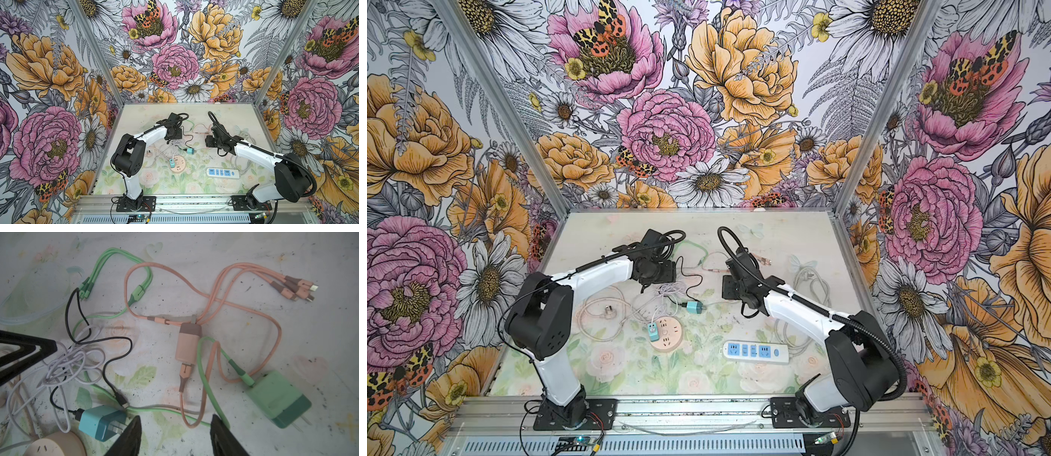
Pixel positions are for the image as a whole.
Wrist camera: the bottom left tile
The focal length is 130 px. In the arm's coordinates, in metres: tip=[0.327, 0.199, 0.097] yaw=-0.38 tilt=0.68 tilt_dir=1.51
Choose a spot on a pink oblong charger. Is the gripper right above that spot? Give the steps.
Pink oblong charger: pixel (187, 345)
Going straight down, the gripper lands at: (190, 398)
Error right in the image: about 0.005 m, after correcting for the viewing angle (in raw pixels, the point is left of the landing spot)
Error up in the image: about 0.066 m
Image right, in the arm's axes = (cos(yaw), sin(yaw)) = (cos(-0.38), sin(-0.38)) = (0.929, -0.371)
Image up, in the arm's axes = (-sin(yaw), cos(yaw)) = (0.371, 0.929)
Move = error right * image right + error up * image up = 0.005 * (0.929, -0.371) + 0.066 * (0.371, 0.929) = (0.029, 0.059) m
Goal = tip + move = (0.327, 0.199) + (0.029, 0.059) = (0.356, 0.258) m
Distance to move = sqrt(0.029^2 + 0.059^2) = 0.066 m
Lined up (within 0.02 m)? 0.066 >= 0.02, so no
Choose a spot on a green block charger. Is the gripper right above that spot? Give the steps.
Green block charger: pixel (275, 396)
Going straight down, the gripper lands at: (190, 398)
Error right in the image: about 0.096 m
Error up in the image: about 0.010 m
Image right, in the arm's axes = (cos(yaw), sin(yaw)) = (cos(-0.38), sin(-0.38)) = (0.929, -0.371)
Image up, in the arm's axes = (-sin(yaw), cos(yaw)) = (0.371, 0.929)
Move = error right * image right + error up * image up = 0.096 * (0.929, -0.371) + 0.010 * (0.371, 0.929) = (0.093, -0.026) m
Goal = tip + move = (0.327, 0.199) + (0.093, -0.026) = (0.420, 0.173) m
Distance to move = sqrt(0.093^2 + (-0.026)^2) = 0.097 m
Lined up (within 0.02 m)? 0.097 >= 0.02, so no
